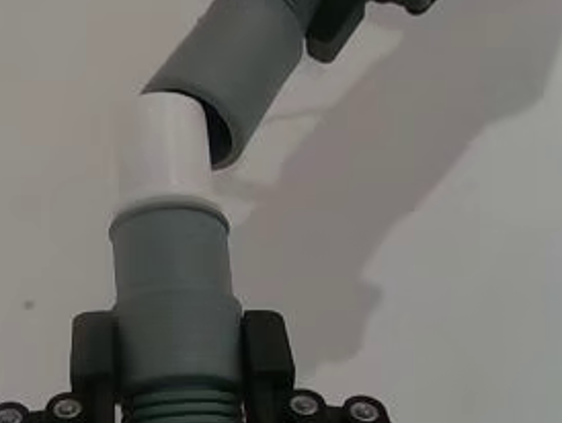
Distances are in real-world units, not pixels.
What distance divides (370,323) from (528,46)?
0.193 meters

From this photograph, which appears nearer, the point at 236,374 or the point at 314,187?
the point at 236,374

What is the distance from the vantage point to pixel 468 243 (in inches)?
13.35

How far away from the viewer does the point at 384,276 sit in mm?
329

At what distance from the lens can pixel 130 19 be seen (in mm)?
478

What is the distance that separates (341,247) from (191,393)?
0.204 m

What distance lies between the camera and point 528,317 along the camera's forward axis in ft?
1.030

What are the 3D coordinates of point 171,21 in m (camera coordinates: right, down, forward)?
(-0.065, -0.111, 0.472)

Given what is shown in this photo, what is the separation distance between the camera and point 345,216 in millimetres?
352

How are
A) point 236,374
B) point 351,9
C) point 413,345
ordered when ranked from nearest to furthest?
point 236,374
point 351,9
point 413,345

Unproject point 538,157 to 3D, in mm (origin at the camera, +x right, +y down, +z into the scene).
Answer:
(110, -23, 373)

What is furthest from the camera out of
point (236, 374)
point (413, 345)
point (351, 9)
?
point (413, 345)

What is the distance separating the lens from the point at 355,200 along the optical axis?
0.359m

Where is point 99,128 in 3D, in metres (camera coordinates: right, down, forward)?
(-0.092, -0.042, 0.402)

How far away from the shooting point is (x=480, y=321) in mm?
313

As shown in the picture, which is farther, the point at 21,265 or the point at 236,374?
the point at 21,265

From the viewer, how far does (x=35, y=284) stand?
0.330 m

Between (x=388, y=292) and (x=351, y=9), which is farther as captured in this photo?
(x=388, y=292)

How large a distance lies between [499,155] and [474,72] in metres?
0.059

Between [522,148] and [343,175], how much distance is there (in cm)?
7.9

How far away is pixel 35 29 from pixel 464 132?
0.848ft

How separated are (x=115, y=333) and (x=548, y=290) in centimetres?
21.9

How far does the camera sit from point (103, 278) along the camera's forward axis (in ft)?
1.094
